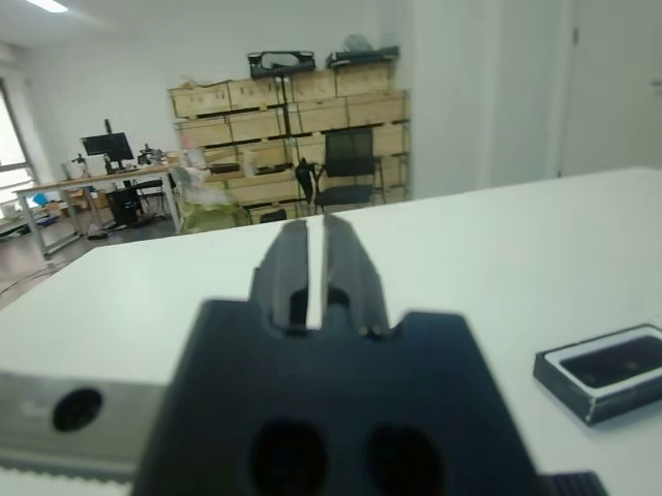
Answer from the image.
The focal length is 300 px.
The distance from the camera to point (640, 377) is 18.7 cm.
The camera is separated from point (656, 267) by 33.7 cm.
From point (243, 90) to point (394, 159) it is 151.7 cm.
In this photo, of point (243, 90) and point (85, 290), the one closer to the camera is point (85, 290).
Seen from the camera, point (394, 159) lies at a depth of 270.7 cm.
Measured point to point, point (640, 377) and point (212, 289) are 44.4 cm apart.
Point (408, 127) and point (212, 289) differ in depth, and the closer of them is point (212, 289).
